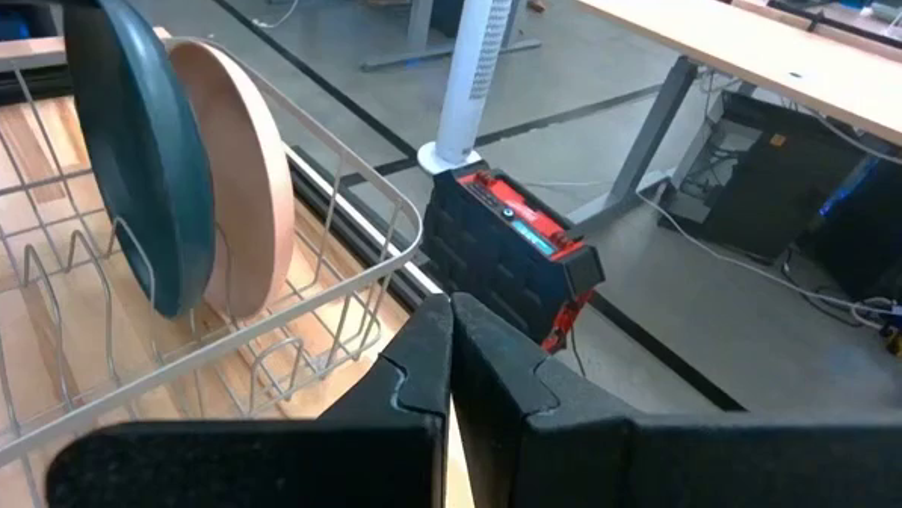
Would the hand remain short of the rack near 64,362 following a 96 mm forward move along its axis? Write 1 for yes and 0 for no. 1
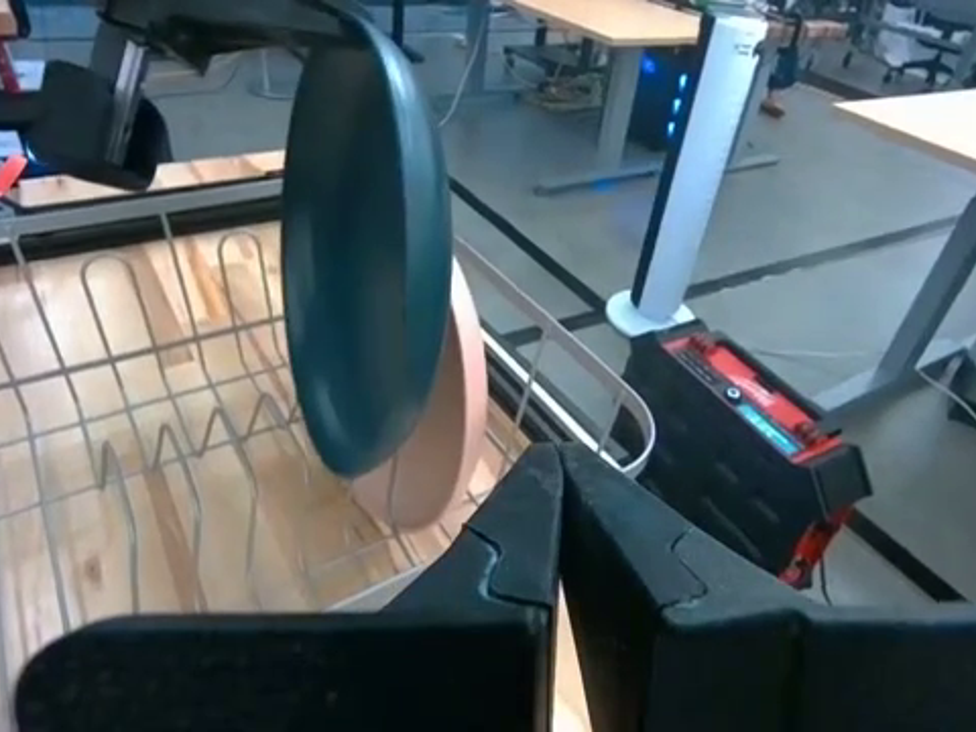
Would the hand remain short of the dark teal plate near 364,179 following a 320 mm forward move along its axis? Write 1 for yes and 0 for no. 0
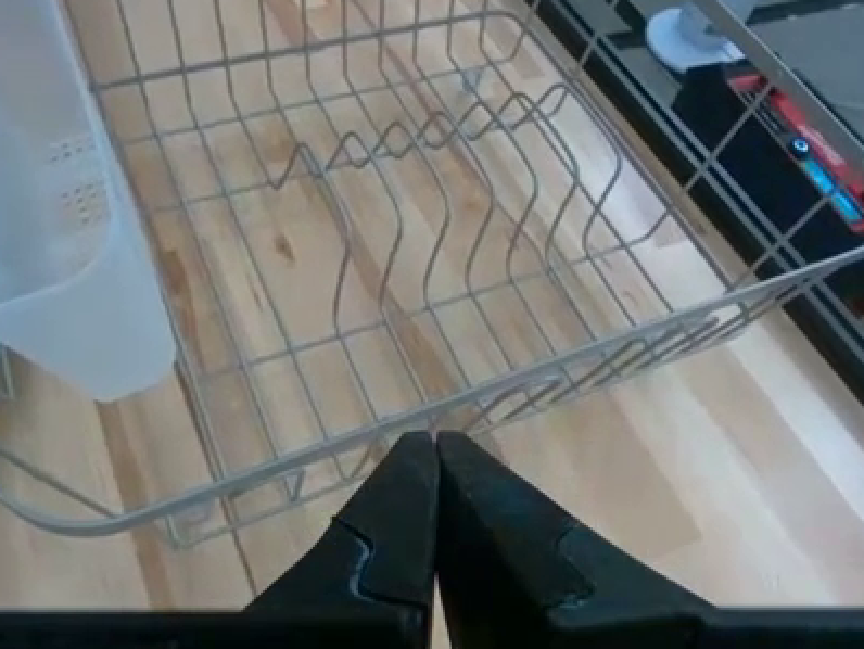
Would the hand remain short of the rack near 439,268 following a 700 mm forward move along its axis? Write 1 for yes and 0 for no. 0
